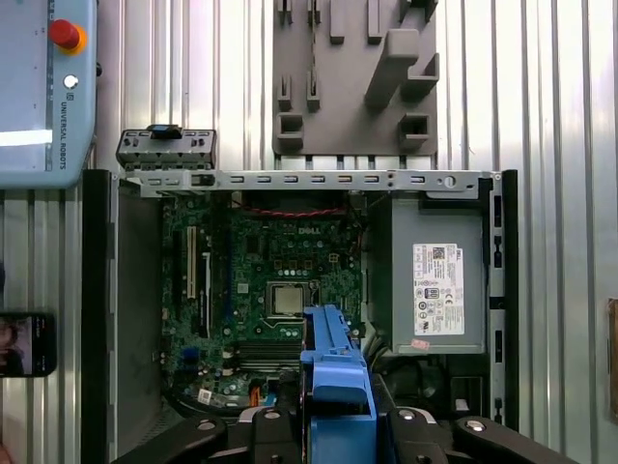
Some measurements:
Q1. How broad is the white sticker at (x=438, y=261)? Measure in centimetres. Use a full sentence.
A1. The white sticker at (x=438, y=261) has a width of 4.1 cm.

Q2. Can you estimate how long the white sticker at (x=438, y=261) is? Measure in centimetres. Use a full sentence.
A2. The length of the white sticker at (x=438, y=261) is about 7.7 cm.

